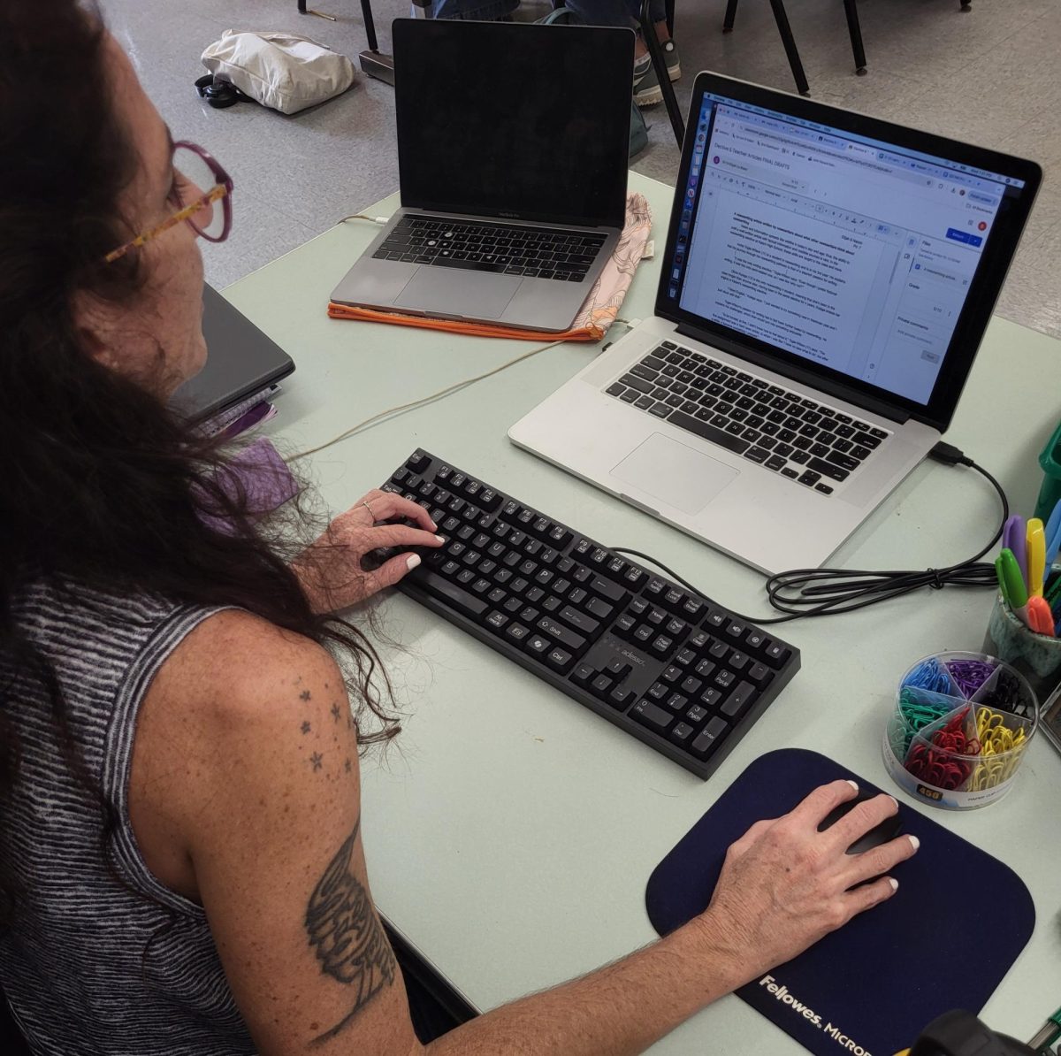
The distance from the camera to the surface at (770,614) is 1.37 metres.
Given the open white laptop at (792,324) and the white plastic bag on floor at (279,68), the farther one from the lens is the white plastic bag on floor.
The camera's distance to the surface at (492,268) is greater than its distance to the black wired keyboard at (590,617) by 0.36 metres.
